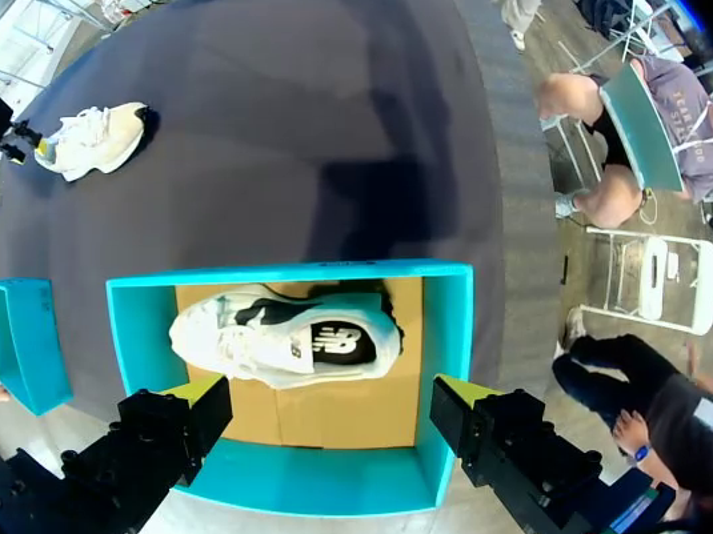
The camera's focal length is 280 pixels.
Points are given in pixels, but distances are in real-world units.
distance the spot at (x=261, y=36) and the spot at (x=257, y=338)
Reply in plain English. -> The distance is about 47.5 cm.
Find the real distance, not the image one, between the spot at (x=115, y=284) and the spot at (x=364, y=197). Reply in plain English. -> That's roughly 31.8 cm.
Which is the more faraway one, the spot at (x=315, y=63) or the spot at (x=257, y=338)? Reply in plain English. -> The spot at (x=315, y=63) is deeper.
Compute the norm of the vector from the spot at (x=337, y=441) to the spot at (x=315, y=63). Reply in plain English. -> roughly 57.9 cm
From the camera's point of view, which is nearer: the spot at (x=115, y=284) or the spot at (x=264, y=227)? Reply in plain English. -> It looks like the spot at (x=115, y=284) is nearer.
